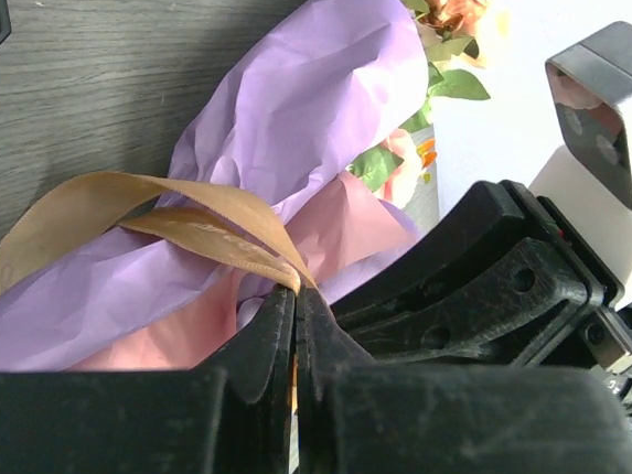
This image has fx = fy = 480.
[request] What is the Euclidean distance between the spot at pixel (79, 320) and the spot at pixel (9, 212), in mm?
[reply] ~54 millimeters
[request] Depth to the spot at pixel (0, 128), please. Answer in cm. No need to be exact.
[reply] ~16 centimeters
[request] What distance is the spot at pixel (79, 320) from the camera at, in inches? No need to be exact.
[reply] ~6 inches
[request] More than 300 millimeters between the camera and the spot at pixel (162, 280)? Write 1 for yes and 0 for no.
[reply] 0
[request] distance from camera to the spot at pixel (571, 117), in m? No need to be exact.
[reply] ~0.15 meters
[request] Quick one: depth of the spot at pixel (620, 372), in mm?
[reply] ~138 millimeters
